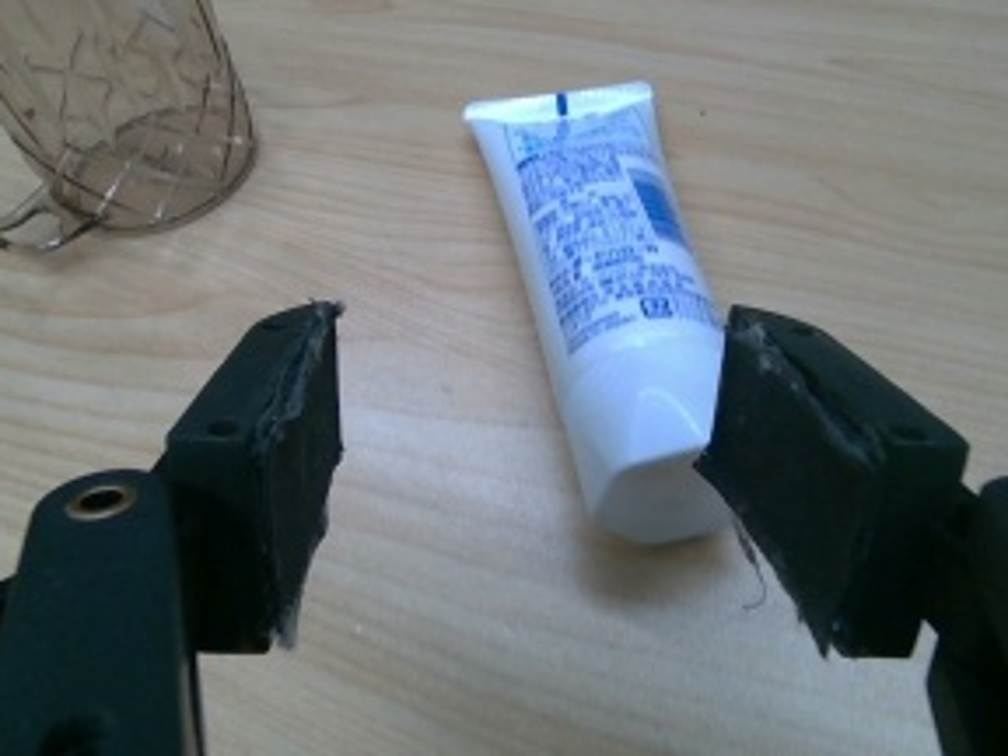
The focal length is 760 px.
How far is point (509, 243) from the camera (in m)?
0.226
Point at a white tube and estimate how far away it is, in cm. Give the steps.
Location: (603, 306)
Edges: (541, 334), (705, 284)
Span in the image = sqrt((705 - 541)^2 + (334 - 284)^2) = 171 px
Physical span: about 3.7 cm
Distance = focal length * physical span / span in the image = 760 * 3.7 / 171 = 16.4 cm
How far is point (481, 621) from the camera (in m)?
0.162
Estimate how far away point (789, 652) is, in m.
0.152
